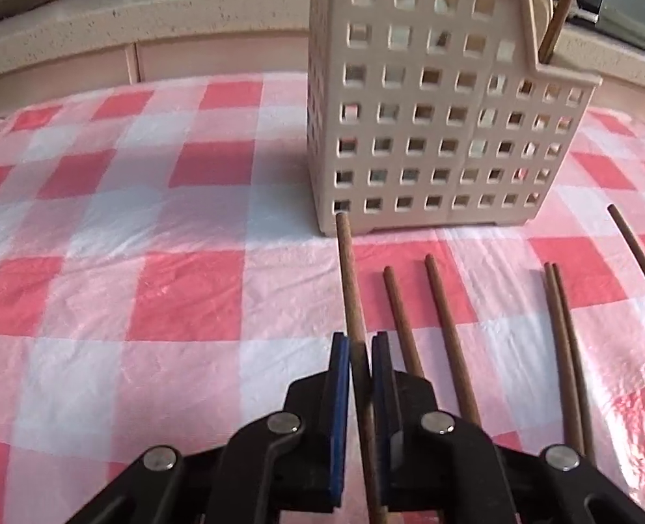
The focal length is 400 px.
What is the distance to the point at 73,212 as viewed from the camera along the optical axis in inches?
9.16

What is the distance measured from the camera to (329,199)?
20.2 centimetres

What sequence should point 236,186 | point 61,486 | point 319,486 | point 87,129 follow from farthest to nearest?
point 87,129
point 236,186
point 61,486
point 319,486

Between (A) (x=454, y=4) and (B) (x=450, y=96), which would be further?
(B) (x=450, y=96)

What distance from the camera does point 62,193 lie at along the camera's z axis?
247mm

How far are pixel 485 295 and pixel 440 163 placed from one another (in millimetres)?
73

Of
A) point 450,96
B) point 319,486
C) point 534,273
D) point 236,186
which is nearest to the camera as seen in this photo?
point 319,486

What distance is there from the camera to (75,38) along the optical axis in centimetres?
30.5

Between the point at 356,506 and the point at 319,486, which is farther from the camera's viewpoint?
the point at 356,506

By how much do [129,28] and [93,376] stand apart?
32.7 cm

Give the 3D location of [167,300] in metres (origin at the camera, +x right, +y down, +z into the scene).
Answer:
(-0.077, 0.019, 0.190)

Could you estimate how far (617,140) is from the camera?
35.5 cm

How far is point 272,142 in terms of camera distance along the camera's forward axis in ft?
0.961

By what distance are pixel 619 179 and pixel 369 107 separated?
11.31 inches

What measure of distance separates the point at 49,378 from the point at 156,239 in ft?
0.329

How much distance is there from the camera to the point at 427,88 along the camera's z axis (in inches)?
6.32

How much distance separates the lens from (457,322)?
186 mm

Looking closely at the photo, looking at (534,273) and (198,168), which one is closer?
(534,273)

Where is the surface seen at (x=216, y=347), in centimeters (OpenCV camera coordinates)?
(-4.8, 3.8, 17.4)

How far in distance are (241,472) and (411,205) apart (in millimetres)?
177

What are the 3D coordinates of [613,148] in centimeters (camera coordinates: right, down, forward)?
(31.3, -12.2, 34.0)

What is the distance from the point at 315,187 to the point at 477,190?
91 millimetres

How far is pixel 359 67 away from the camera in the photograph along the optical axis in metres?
0.151
